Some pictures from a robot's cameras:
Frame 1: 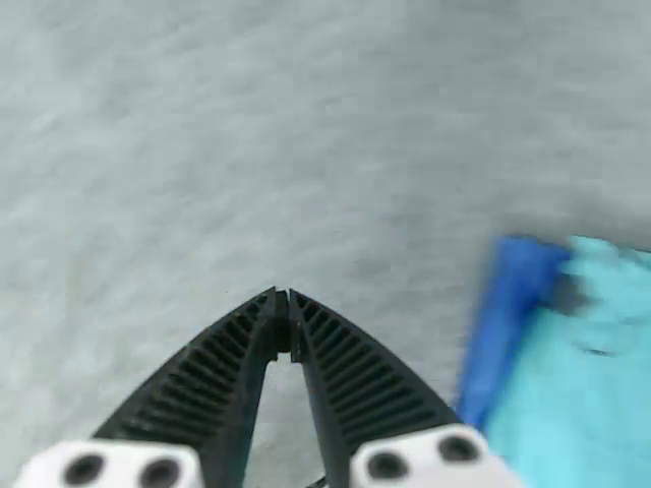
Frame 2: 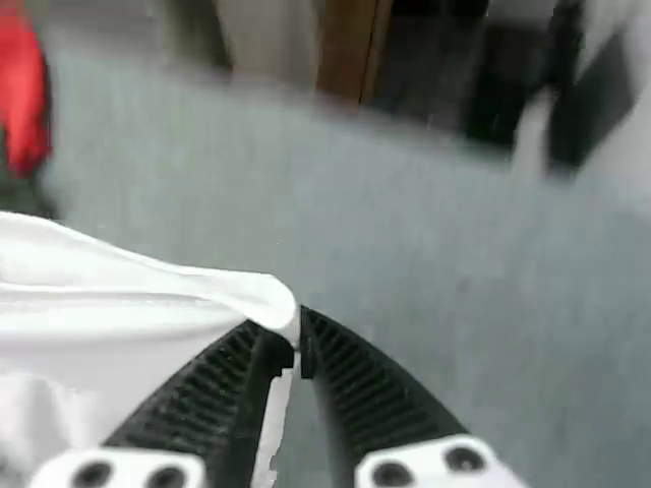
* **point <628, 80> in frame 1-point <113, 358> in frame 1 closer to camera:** point <628, 80> in frame 1
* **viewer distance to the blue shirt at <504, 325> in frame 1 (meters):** 0.25
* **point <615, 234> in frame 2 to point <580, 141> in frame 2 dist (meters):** 0.68
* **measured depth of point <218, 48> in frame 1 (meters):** 0.24
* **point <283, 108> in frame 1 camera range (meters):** 0.24
